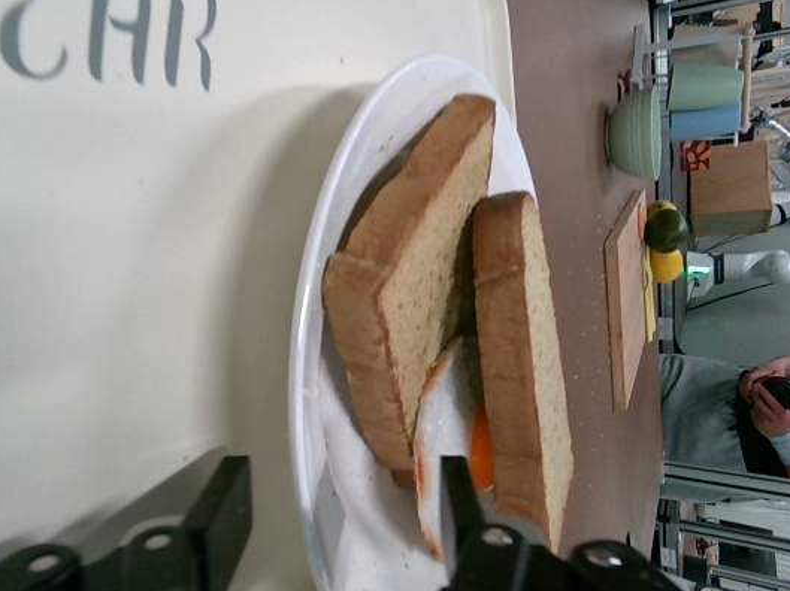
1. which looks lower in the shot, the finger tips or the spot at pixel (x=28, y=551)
the spot at pixel (x=28, y=551)
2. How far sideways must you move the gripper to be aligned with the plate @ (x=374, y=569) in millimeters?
8 mm to the right
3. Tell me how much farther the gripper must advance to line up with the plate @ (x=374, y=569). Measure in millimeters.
31 mm
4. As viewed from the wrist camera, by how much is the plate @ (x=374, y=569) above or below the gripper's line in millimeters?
45 mm down
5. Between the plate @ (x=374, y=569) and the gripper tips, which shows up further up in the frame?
the gripper tips
